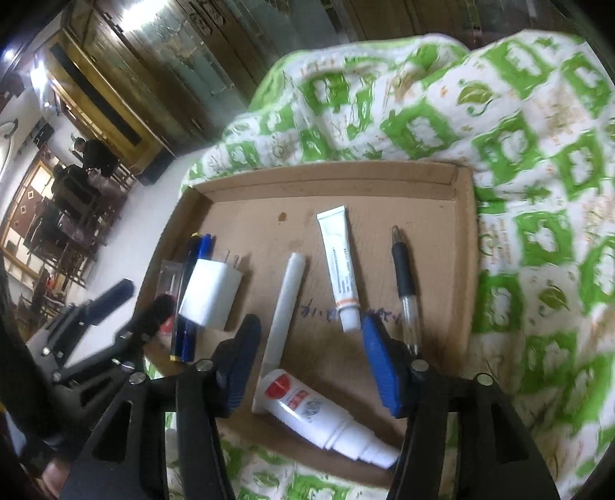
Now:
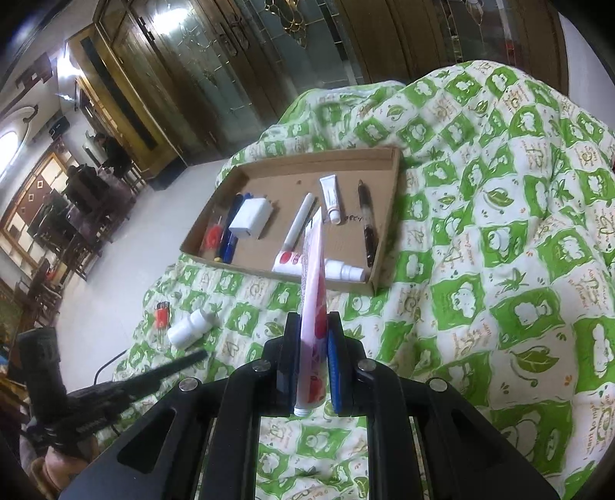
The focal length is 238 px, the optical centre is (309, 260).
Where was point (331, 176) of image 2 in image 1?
[338, 209]
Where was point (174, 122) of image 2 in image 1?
[155, 113]
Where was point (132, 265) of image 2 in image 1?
[126, 271]
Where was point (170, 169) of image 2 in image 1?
[157, 162]
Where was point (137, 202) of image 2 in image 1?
[128, 199]
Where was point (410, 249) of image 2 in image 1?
hidden
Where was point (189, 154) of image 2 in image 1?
[175, 144]
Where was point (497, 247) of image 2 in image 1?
out of view
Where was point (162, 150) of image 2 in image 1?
[147, 143]
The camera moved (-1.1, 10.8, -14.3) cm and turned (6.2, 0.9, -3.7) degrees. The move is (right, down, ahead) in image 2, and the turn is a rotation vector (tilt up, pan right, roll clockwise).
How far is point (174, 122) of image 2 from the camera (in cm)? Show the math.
In image 1: (155, 113)
Lens distortion: too large to triangulate
Depth ≈ 176.3 cm
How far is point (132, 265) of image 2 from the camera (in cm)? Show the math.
In image 1: (126, 271)
Lens distortion: too large to triangulate
Depth ≈ 159.7 cm
